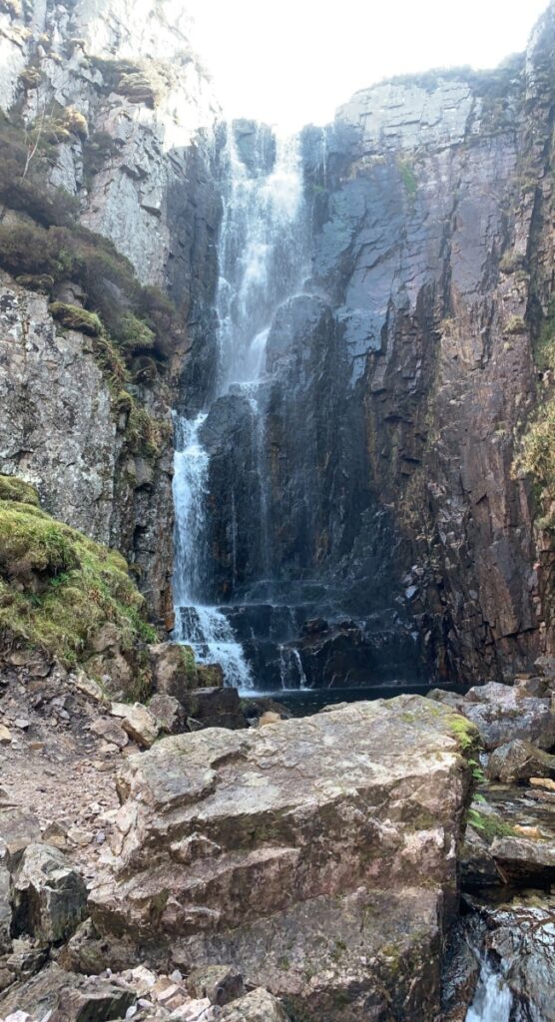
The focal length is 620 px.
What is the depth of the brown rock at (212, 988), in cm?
314.8
